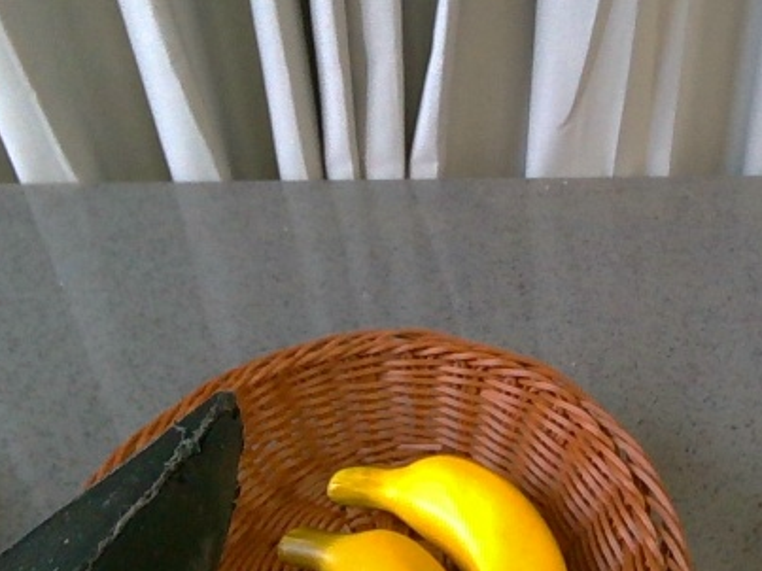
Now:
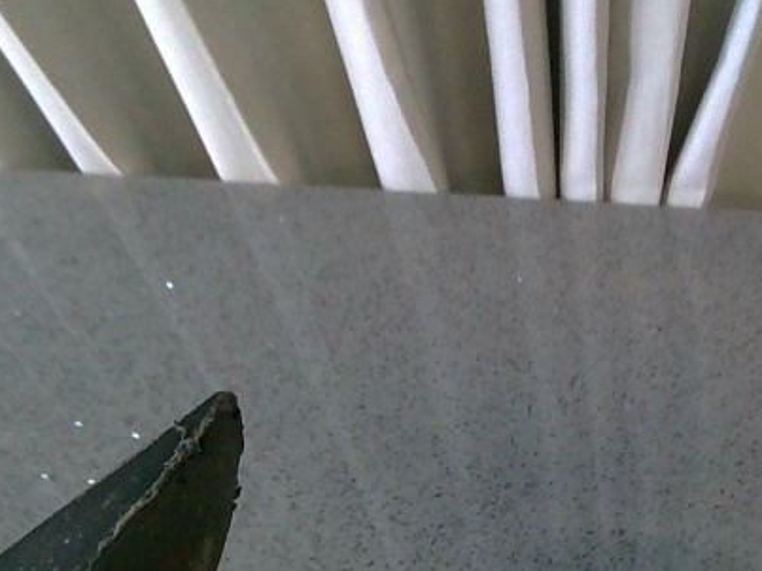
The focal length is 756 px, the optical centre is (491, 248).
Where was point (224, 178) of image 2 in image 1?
[23, 181]
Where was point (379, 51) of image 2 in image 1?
[165, 48]
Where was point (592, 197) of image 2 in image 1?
[351, 175]
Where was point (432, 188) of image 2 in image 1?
[216, 175]
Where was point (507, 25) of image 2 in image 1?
[268, 24]
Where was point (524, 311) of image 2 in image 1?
[288, 246]
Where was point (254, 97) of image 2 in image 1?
[56, 99]
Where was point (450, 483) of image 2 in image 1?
[215, 351]
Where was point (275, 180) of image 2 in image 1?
[74, 179]
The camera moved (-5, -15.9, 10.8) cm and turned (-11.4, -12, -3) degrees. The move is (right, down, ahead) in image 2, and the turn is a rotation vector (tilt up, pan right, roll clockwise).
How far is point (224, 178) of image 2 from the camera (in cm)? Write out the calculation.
In image 1: (23, 181)
Lens distortion: small
With the camera's turn undone = (23, 181) rotated by (11.4, 12, 3) degrees = (214, 19)
Parallax in y = 19 − 178 = -159 px
Pixels from centre = 19 − 248 = -229 px
Depth = (focal length × move down − pixels from centre × move ahead) / parallax = (756 × (-15.9) − (-229) × 10.8) / (-159) = (-12020.4 − (-2473.2)) / (-159) = -9547.2 / (-159) = 60.0 cm
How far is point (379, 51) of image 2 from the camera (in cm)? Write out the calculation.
In image 1: (165, 48)
Lens distortion: small
With the camera's turn undone = (165, 48) rotated by (11.4, 12, 3) degrees = (337, -118)
Parallax in y = -118 − 51 = -169 px
Pixels from centre = -118 − 248 = -366 px
Depth = (focal length × move down − pixels from centre × move ahead) / parallax = (756 × (-15.9) − (-366) × 10.8) / (-169) = (-12020.4 − (-3952.8)) / (-169) = -8067.6 / (-169) = 47.7 cm
